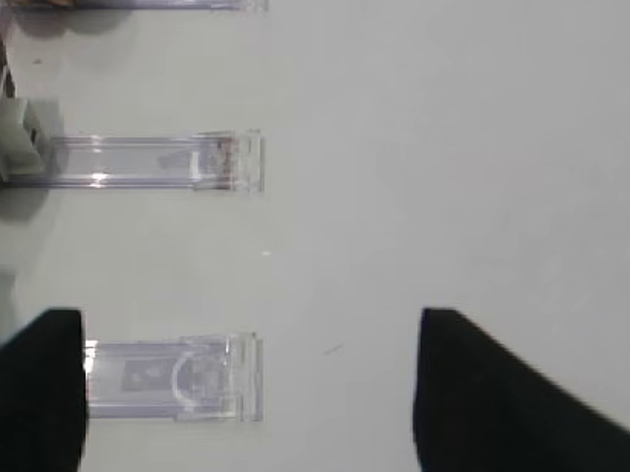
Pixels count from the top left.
point (x=210, y=237) ↔ point (x=448, y=165) distance (inches): 5.2
camera-to-point (x=210, y=237) distance (inches): 14.0
sensor-to-point (x=234, y=87) distance (inches): 16.5
measured depth of point (x=6, y=182) (inches): 14.0
